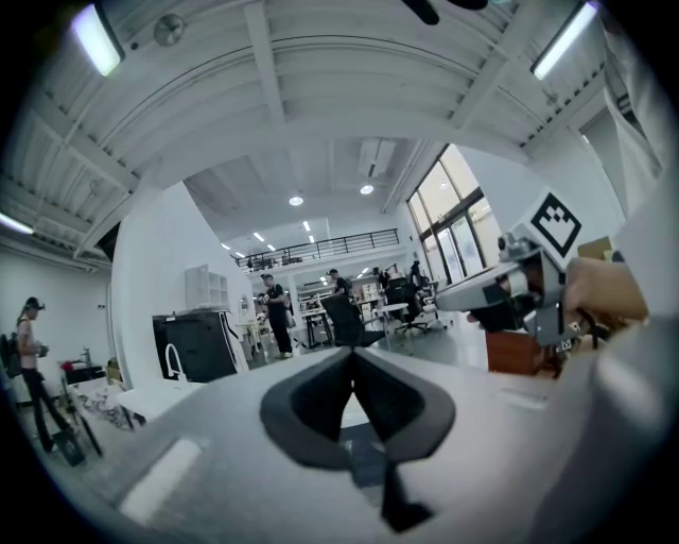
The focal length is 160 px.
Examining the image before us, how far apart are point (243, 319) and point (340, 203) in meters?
5.972

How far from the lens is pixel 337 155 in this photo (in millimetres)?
4788

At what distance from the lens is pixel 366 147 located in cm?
426.0

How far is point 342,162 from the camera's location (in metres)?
5.072

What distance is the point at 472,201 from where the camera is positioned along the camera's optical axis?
335.1 centimetres

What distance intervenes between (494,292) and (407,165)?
5793 millimetres

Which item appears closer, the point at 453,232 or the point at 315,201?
the point at 453,232

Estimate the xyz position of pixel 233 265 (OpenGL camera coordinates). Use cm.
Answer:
(-298.6, 13.6, -375.7)

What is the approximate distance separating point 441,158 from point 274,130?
16.605 feet

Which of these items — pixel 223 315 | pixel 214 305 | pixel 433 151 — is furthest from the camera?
pixel 433 151

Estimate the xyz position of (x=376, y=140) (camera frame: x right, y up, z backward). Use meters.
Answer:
(0.916, 3.957, -4.068)

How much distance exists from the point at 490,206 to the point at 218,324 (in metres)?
4.938

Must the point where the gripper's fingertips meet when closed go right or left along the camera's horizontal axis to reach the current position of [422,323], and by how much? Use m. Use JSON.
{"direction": "right", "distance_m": 1.446}

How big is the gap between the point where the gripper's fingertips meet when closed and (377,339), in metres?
1.705

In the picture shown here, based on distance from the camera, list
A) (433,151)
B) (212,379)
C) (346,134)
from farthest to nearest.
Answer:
1. (433,151)
2. (346,134)
3. (212,379)

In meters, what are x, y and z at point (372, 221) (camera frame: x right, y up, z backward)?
(1.259, 2.285, -7.271)

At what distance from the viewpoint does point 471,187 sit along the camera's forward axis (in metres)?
3.256

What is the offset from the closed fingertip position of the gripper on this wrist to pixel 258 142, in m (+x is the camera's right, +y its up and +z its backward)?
(-0.769, 1.159, -0.959)

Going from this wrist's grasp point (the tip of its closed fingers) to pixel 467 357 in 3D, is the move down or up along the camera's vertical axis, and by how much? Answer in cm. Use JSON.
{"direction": "down", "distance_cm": 91.7}

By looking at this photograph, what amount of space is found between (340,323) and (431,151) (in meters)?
5.282

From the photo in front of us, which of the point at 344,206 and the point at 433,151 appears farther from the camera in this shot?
the point at 344,206

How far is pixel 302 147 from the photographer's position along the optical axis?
4230mm

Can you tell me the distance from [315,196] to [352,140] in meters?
2.804

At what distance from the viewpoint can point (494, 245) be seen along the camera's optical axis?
3.107m

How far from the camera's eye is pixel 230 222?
6302mm

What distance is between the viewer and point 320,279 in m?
7.010

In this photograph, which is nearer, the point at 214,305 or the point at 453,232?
the point at 214,305
